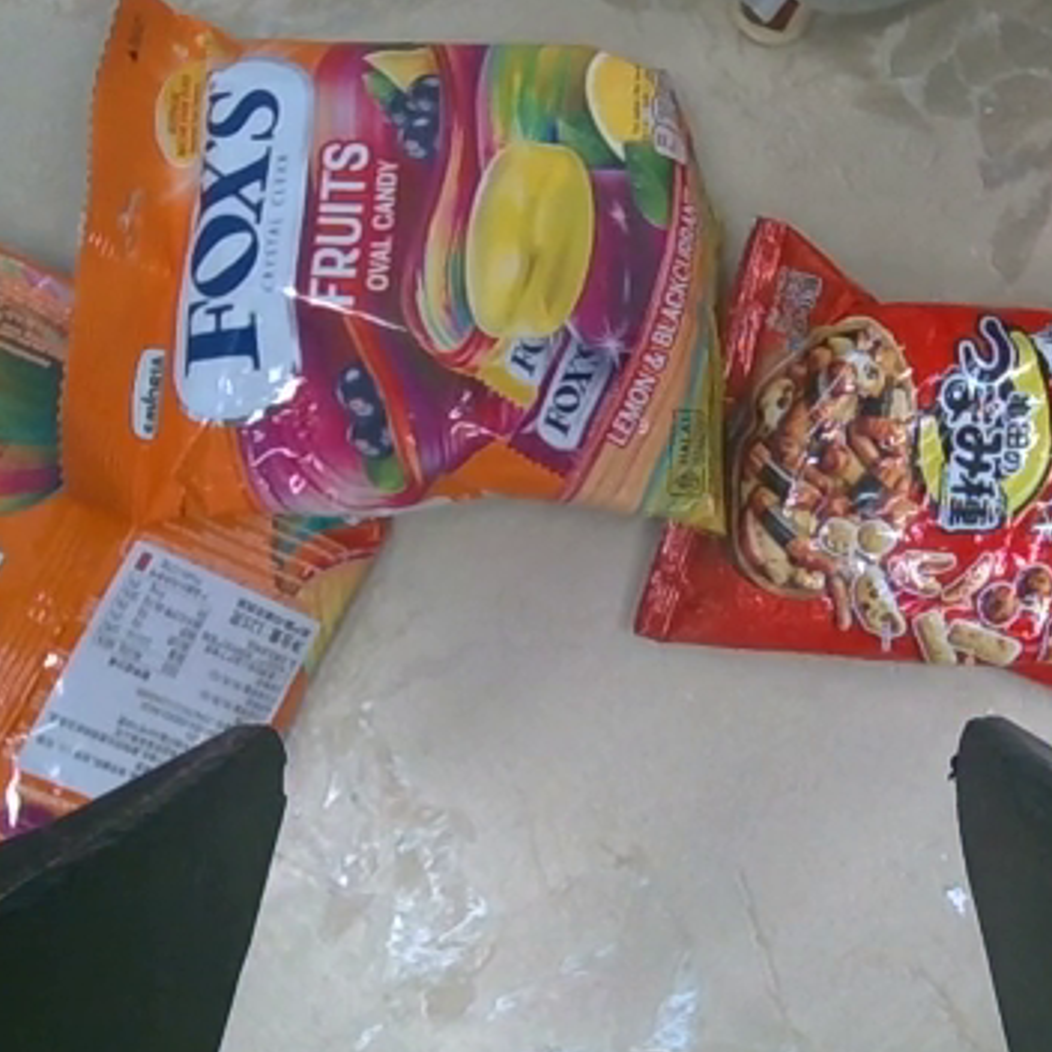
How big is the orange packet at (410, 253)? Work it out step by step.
True span: about 15.6 cm
Edges: (86, 246), (716, 260)
Span in the image = sqrt((716 - 86)^2 + (260 - 246)^2) = 630 px
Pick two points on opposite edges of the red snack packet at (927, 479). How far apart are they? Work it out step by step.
True span: about 9.2 cm
Edges: (892, 656), (962, 310)
Span in the image = sqrt((962 - 892)^2 + (656 - 310)^2) = 353 px
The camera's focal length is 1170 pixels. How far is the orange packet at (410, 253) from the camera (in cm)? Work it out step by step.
Distance from the camera = focal length * true span / span in the image = 1170 * 15.6 / 630 = 29.0 cm
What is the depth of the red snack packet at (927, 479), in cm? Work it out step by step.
Distance from the camera = focal length * true span / span in the image = 1170 * 9.2 / 353 = 30.5 cm
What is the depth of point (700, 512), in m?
0.29
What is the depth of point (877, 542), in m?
0.30
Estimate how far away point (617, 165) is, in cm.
29.2
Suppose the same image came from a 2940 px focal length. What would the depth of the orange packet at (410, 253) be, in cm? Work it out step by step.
Distance from the camera = focal length * true span / span in the image = 2940 * 15.6 / 630 = 72.8 cm
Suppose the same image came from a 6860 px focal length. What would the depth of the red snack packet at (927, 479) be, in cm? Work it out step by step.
Distance from the camera = focal length * true span / span in the image = 6860 * 9.2 / 353 = 178.8 cm
